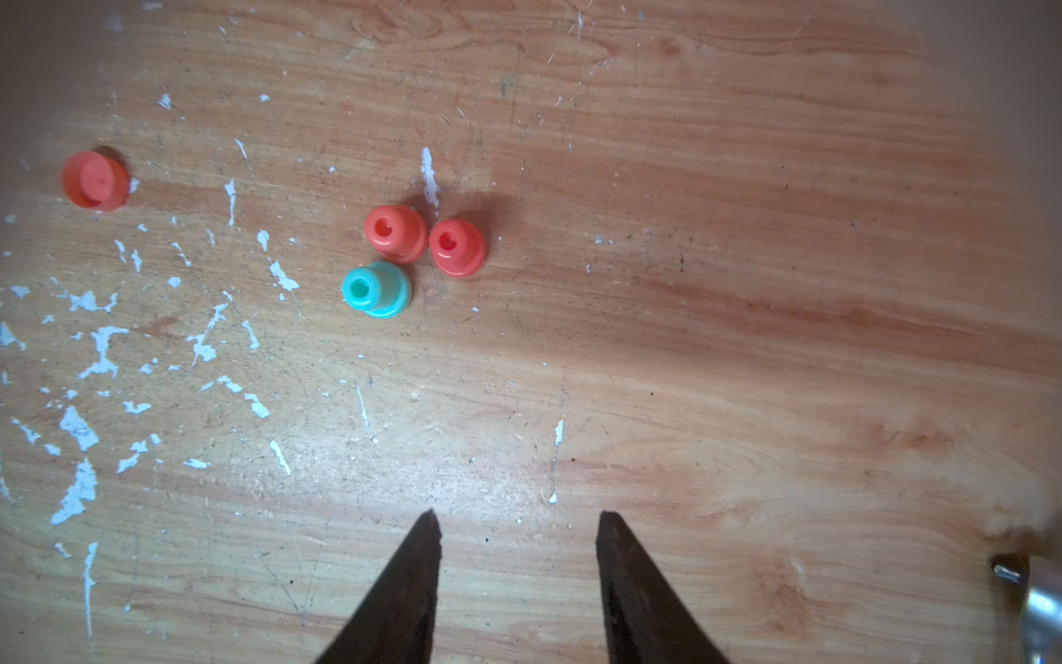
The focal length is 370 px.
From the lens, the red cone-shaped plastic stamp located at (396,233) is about 157 millimeters away.
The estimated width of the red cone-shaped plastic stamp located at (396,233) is 29 millimeters.
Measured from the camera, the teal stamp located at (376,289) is 160 millimeters away.
